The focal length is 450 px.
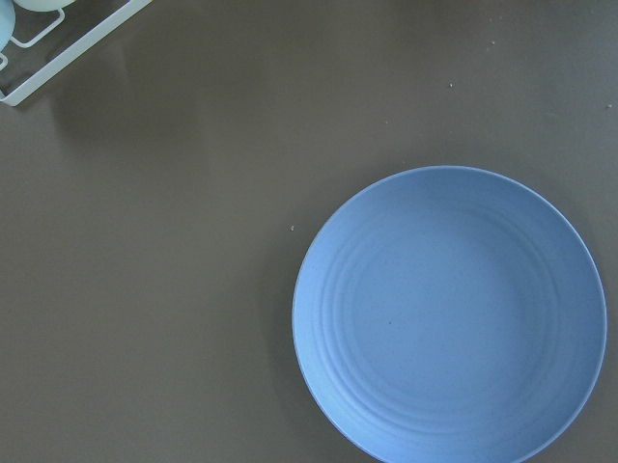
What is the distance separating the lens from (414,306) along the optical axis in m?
0.344

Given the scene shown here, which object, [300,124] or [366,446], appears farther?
[300,124]

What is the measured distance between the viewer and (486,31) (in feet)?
1.168

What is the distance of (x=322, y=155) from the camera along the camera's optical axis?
0.357 meters

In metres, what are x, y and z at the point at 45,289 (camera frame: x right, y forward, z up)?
(-0.212, 0.361, -0.045)

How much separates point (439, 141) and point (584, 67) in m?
0.128

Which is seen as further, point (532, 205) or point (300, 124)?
point (300, 124)

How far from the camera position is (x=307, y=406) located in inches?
13.61

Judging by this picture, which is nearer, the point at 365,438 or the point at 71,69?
the point at 365,438

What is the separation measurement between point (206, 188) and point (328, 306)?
135mm

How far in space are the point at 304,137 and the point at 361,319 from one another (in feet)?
0.493

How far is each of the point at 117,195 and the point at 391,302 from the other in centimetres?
23.4

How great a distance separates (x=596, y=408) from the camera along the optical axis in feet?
1.100

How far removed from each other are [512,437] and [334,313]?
15.5 cm

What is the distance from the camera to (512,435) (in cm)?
32.4

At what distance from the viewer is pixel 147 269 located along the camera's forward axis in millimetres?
358

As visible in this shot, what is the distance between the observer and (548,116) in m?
0.350

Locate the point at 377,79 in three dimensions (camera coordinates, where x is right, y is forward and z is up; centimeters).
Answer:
(5.4, 35.8, 12.3)

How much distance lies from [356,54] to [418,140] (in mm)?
85

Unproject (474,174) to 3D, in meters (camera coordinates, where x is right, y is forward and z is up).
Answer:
(0.121, 0.330, 0.044)

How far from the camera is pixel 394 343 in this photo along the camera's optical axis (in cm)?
34.3
